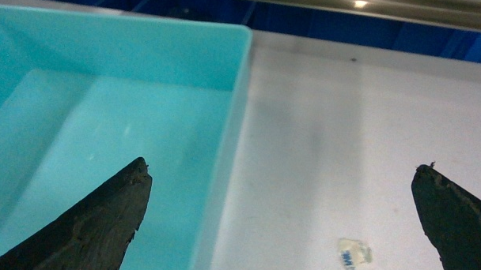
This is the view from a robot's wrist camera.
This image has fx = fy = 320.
* **the small sticker scrap at (346, 254) left or right of hand:** Right
* **remaining stroke from the fingertips to the small sticker scrap at (346, 254):** 9.2 cm
* **EE-frame vertical error the small sticker scrap at (346, 254):** Down: 18.4 cm
